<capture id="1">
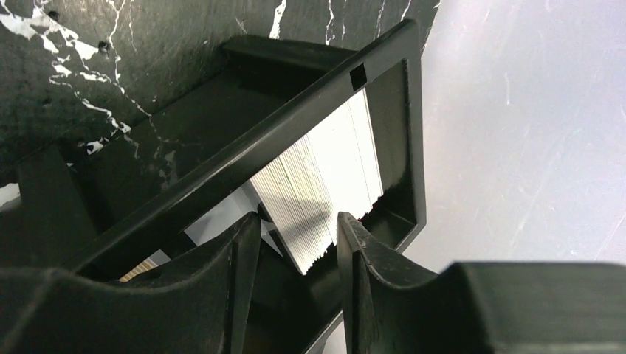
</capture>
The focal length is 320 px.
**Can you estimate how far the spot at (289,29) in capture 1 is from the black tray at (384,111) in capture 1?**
approx 7.1 centimetres

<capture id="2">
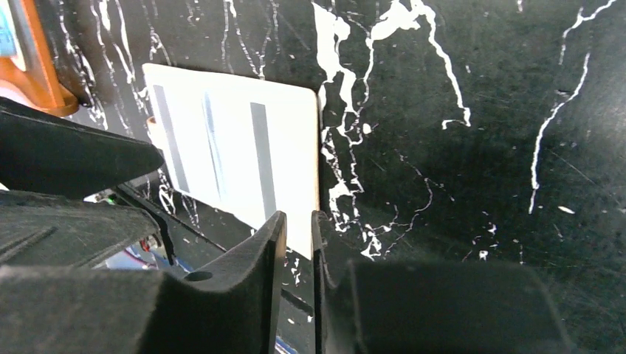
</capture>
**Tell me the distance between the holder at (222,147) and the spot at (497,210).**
Straight line: 16.3 centimetres.

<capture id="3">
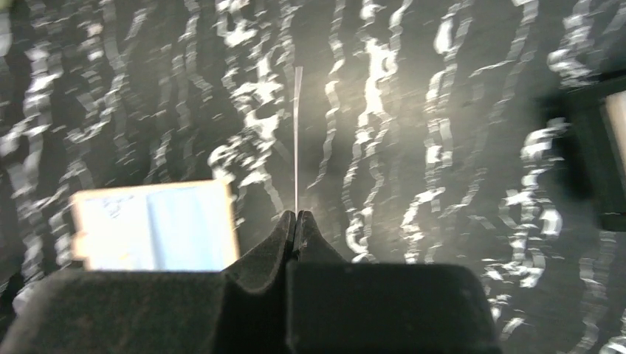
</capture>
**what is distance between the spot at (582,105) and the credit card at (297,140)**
Looks like 23.5 centimetres.

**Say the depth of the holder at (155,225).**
31.2 centimetres.

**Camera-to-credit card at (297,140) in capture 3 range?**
29.7 centimetres, roughly.

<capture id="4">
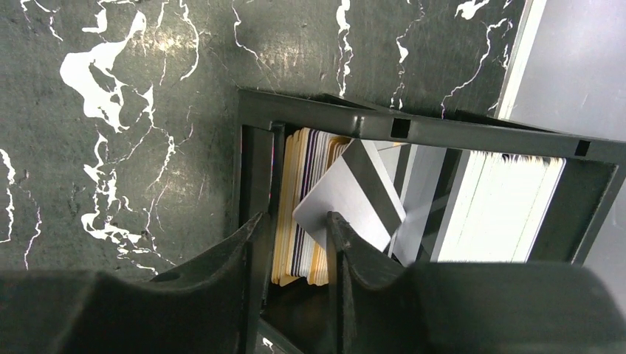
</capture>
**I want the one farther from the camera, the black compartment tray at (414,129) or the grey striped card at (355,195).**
The grey striped card is farther.

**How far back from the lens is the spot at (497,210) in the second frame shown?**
Close to 12.3 centimetres.

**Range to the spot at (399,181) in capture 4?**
About 19.5 centimetres.

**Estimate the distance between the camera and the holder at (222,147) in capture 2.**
21.3 centimetres, roughly.

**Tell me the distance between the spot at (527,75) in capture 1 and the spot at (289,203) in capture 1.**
Estimated: 22.5 centimetres.

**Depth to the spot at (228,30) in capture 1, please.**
14.7 centimetres from the camera.

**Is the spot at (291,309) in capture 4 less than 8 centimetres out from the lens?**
No.

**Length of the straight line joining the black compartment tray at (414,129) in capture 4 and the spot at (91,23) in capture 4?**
About 15.3 centimetres, straight-line.

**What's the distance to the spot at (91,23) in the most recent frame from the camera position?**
Close to 14.7 centimetres.

